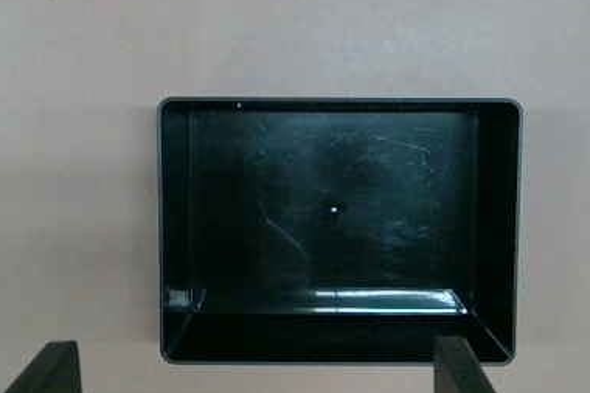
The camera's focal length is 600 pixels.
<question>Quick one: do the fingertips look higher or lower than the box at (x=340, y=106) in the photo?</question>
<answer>The fingertips are lower in the photo.</answer>
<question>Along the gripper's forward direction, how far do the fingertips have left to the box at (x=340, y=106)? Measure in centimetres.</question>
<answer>44.4 cm in the pointing direction.</answer>
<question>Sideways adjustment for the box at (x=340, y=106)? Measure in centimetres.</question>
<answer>Probably 5.8 cm right.</answer>
